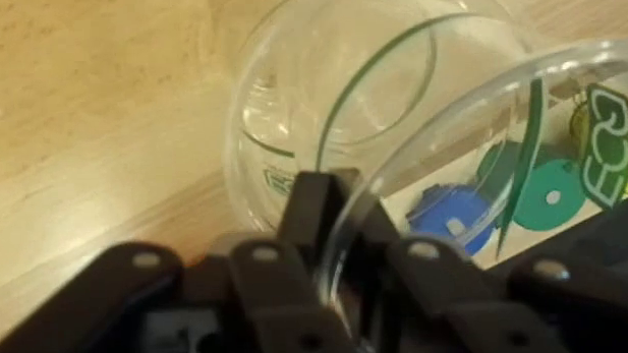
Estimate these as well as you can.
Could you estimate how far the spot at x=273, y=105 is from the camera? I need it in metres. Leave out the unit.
0.286
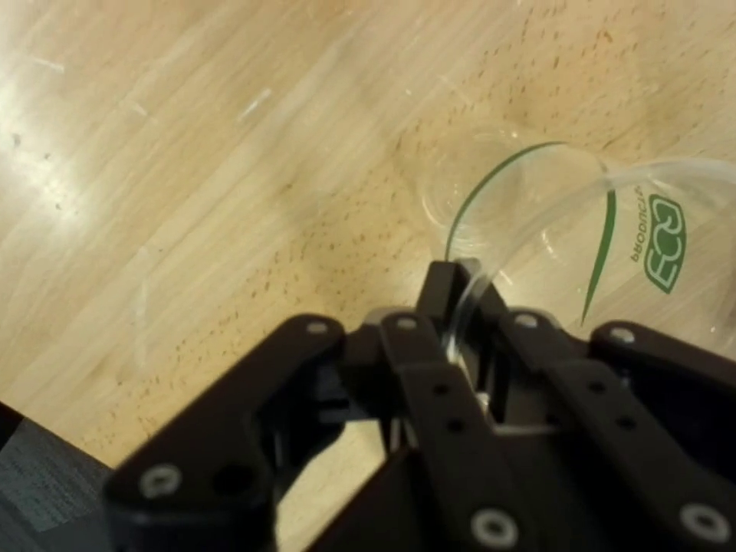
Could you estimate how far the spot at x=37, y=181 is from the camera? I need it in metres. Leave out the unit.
0.224
